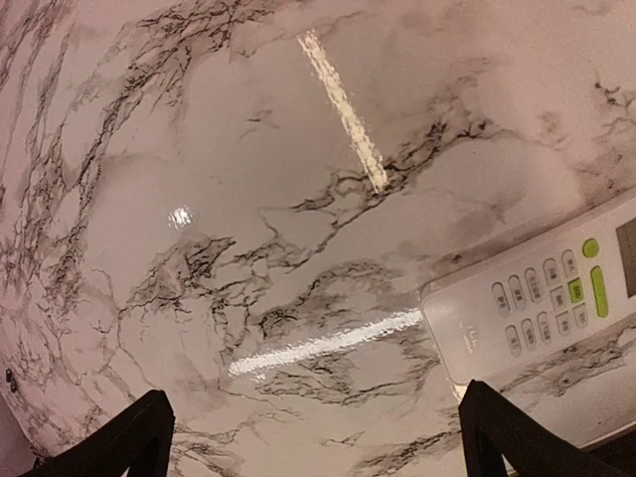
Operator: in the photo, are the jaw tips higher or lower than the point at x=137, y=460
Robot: Higher
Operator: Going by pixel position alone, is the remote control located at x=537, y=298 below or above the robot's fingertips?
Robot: Above
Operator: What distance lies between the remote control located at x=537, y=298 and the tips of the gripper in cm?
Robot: Around 10.6 cm
